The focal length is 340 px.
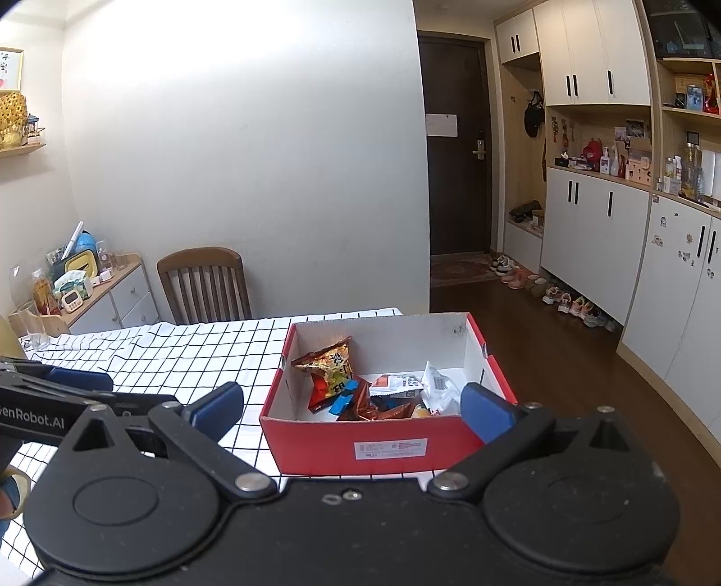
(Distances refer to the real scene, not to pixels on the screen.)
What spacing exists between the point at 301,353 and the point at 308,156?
86.2 centimetres

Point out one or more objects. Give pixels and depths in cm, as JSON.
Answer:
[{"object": "orange-gold bag", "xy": [331, 365], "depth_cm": 43.3}, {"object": "wooden chair", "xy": [205, 284], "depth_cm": 123.6}, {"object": "brown packet", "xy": [370, 406], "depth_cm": 36.2}]

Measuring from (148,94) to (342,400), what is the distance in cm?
129.5

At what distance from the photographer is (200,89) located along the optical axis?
3.060ft

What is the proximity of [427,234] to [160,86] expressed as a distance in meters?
1.208

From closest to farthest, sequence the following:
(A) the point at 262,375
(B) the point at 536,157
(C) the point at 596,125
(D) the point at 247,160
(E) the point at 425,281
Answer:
(A) the point at 262,375 < (D) the point at 247,160 < (E) the point at 425,281 < (C) the point at 596,125 < (B) the point at 536,157

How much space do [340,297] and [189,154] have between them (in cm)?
82.3

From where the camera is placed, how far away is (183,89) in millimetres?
922

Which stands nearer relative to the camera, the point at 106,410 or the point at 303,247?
the point at 106,410

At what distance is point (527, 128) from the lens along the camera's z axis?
7.167ft

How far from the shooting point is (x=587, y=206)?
1519mm

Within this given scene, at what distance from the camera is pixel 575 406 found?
1.196 m

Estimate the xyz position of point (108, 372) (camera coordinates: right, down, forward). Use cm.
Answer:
(-49.9, 13.1, 54.0)

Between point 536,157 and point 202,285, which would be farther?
point 536,157

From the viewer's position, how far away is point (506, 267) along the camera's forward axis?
2412 mm

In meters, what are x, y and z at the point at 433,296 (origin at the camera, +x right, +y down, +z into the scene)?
(0.543, -0.074, 2.250)

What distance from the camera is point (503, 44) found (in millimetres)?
1802

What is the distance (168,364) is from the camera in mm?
560
